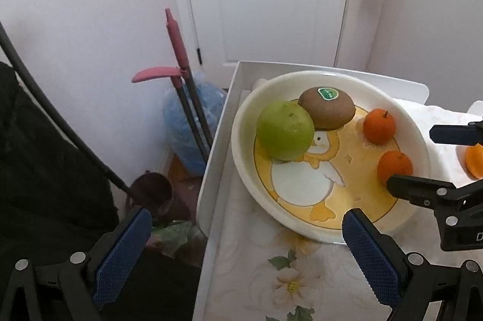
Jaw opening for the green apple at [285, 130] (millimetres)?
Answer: 51
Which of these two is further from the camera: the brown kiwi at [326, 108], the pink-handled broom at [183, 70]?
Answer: pink-handled broom
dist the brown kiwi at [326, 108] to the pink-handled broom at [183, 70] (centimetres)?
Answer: 28.9
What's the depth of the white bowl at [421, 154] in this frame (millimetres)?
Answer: 191
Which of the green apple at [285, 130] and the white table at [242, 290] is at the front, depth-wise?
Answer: white table
